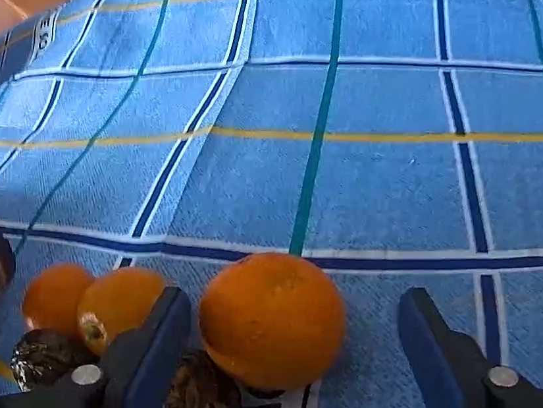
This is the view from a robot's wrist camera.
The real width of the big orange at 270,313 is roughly 0.044 meters.
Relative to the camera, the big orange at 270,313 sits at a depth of 0.110 meters.
